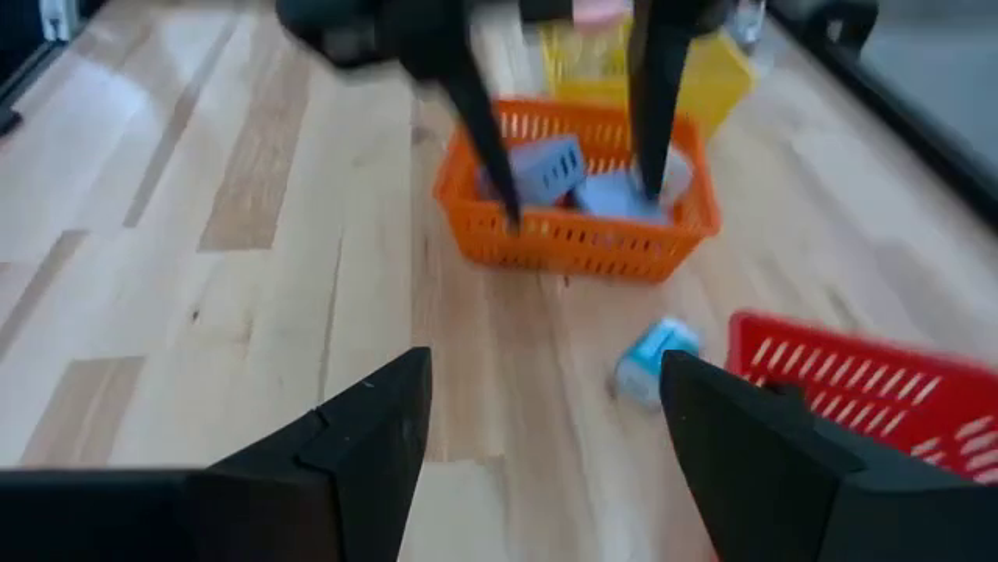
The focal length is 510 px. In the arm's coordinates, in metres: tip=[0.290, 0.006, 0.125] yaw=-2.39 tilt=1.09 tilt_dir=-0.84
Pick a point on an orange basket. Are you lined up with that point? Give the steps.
Orange basket: pixel (569, 219)
Spot straight below the gripper: (508, 550)
Offset right in the image: about 0.031 m
Offset up in the image: about 0.149 m
Image right, in the arm's axes = (cos(yaw), sin(yaw)) = (cos(-2.39), sin(-2.39)) = (-0.731, -0.683)
Image up, in the arm's axes = (-sin(yaw), cos(yaw)) = (0.683, -0.731)
Move = offset right * image right + offset up * image up = 0.031 * (-0.731, -0.683) + 0.149 * (0.683, -0.731) = (0.079, -0.130) m
Target = tip + move = (0.290, 0.006) + (0.079, -0.130) = (0.369, -0.124) m
Distance to move = sqrt(0.079^2 + (-0.130)^2) = 0.152 m
Lined up (within 0.02 m)? 0.152 >= 0.02, so no
